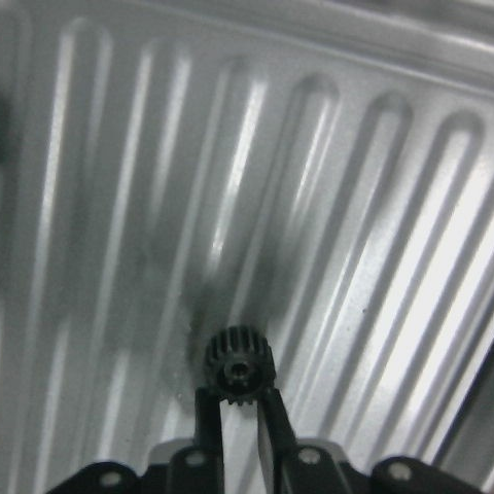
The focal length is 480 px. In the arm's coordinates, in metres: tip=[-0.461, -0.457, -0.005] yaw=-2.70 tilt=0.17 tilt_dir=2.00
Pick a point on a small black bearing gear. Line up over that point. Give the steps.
Small black bearing gear: pixel (238, 364)
Going straight down, the gripper lands at: (237, 416)
Gap right in the picture ~ 0.000 m
Gap up in the picture ~ 0.024 m
Picture right, in the arm's axes = (cos(yaw), sin(yaw)) = (cos(-2.70), sin(-2.70)) = (-0.904, -0.427)
Picture up, in the arm's axes = (-sin(yaw), cos(yaw)) = (0.427, -0.904)
Move = gap right * picture right + gap up * picture up = 0.000 * (-0.904, -0.427) + 0.024 * (0.427, -0.904) = (0.010, -0.022) m
Goal = tip + move = (-0.461, -0.457) + (0.010, -0.022) = (-0.451, -0.479) m
Length of the move = sqrt(0.010**2 + (-0.022)**2) = 0.024 m
Already lined up (within 0.02 m)? 0.024 >= 0.02, so no
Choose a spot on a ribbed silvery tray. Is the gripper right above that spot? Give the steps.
Ribbed silvery tray: pixel (385, 206)
Going straight down, the gripper lands at: (237, 416)
Gap right in the picture ~ 0.042 m
Gap up in the picture ~ 0.072 m
Picture right, in the arm's axes = (cos(yaw), sin(yaw)) = (cos(-2.70), sin(-2.70)) = (-0.904, -0.427)
Picture up, in the arm's axes = (-sin(yaw), cos(yaw)) = (0.427, -0.904)
Move = gap right * picture right + gap up * picture up = 0.042 * (-0.904, -0.427) + 0.072 * (0.427, -0.904) = (-0.007, -0.083) m
Goal = tip + move = (-0.461, -0.457) + (-0.007, -0.083) = (-0.468, -0.540) m
Length of the move = sqrt((-0.007)**2 + (-0.083)**2) = 0.083 m
Lined up (within 0.02 m)? 0.083 >= 0.02, so no
